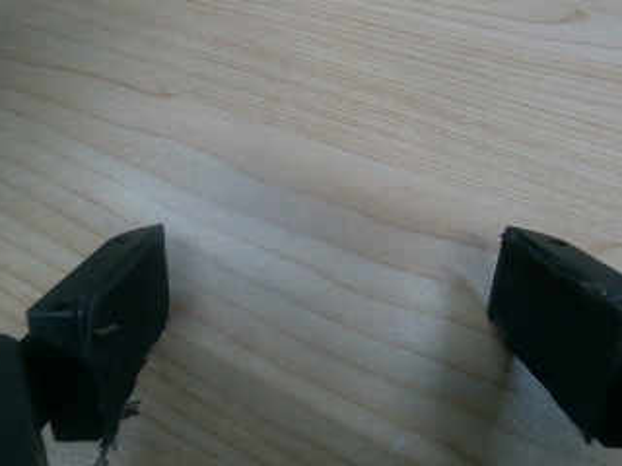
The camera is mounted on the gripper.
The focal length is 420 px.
Does the spot at column 208, row 385 sit beyond the 6 centimeters mark from the camera?
Answer:
Yes.
How far is the spot at column 566, row 72 from me, looking through this camera (centimeters)?
Answer:
About 15.6 centimeters.
Could you figure out which of the spot at column 611, row 55 and the spot at column 584, row 301 is farther away?
Answer:
The spot at column 611, row 55.
Range to the spot at column 313, row 45 (centimeters)?
Answer:
About 16.3 centimeters.
Between the spot at column 72, row 216 and the spot at column 572, row 410, which is at greater depth?
Answer:
The spot at column 72, row 216.
Based on this photo, what's the distance between the spot at column 208, row 385 and the spot at column 566, row 72 (centimeters)?
Answer:
About 16.1 centimeters.
Judging from the image, how far is the spot at column 572, row 410 from the spot at column 313, row 45 (centimeters)?
Answer:
About 14.2 centimeters.
